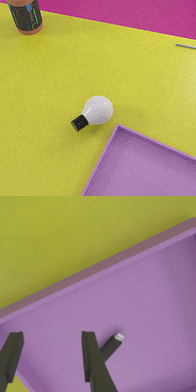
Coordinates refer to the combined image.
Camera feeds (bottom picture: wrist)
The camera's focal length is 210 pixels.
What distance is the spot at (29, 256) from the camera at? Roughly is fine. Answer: Maybe 17 cm.
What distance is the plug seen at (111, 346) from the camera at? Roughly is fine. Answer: Maybe 21 cm.
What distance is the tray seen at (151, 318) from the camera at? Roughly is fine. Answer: Maybe 21 cm.
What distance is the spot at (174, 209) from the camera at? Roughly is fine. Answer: Maybe 17 cm.
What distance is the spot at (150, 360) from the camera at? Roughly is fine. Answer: Maybe 23 cm.
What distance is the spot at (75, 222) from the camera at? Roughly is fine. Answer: Maybe 16 cm.
